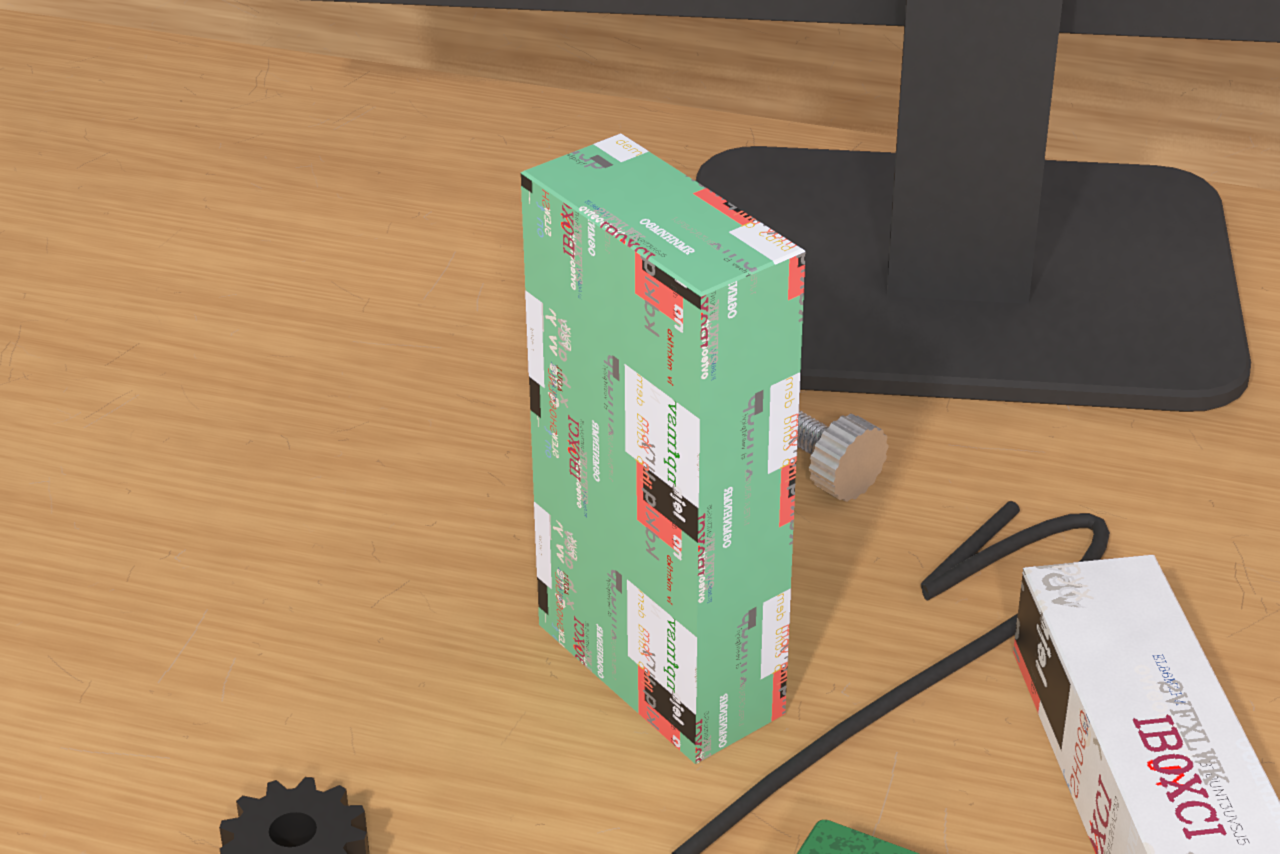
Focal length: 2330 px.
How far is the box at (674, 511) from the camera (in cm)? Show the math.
Actual size ≈ 18.5 cm
Edge pixels: (660, 159), (684, 754)
Apparent size = √((684 - 660)² + (754 - 159)²) = 595 px
Depth = focal length · actual size / apparent size = 2330 · 18.5 / 595 = 72.4 cm
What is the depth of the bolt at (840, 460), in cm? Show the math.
Actual size ≈ 2.9 cm
Edge pixels: (837, 498), (844, 416)
Apparent size = √((844 - 837)² + (498 - 416)²) = 82 px
Depth = focal length · actual size / apparent size = 2330 · 2.9 / 82 = 82.4 cm
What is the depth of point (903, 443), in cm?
85.1
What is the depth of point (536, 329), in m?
0.695
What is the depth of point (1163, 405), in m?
0.862
